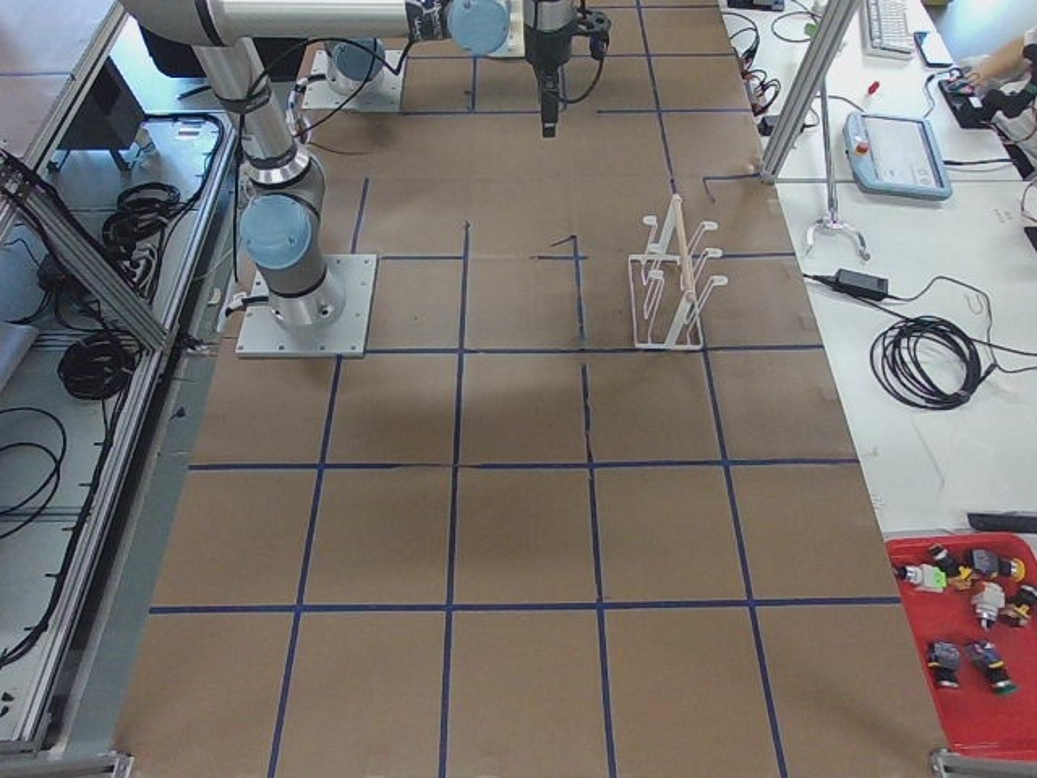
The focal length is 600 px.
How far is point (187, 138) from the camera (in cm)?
248.6
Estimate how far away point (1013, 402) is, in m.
1.19
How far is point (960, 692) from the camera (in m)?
0.92
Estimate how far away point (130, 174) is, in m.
2.38
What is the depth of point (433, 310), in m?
1.23
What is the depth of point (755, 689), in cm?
88.4
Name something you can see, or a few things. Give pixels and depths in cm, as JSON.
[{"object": "blue teach pendant", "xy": [890, 153], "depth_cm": 152.3}, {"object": "aluminium frame post", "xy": [828, 34], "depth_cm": 110.5}, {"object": "coiled black cable", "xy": [926, 360], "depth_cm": 124.2}, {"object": "metal grabber tool", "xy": [833, 221], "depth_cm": 143.3}, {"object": "white keyboard", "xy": [883, 34], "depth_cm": 176.2}, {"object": "black power adapter", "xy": [848, 279], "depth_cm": 133.2}]
